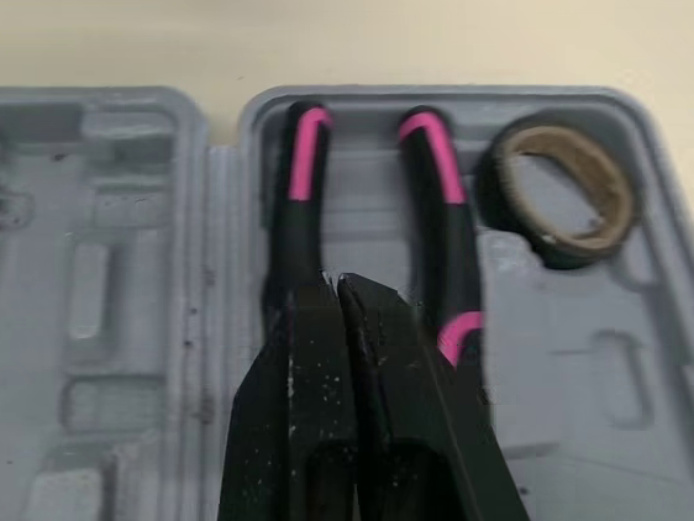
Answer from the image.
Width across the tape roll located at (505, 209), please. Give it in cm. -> about 4.3 centimetres
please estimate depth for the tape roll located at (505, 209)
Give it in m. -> about 0.132 metres
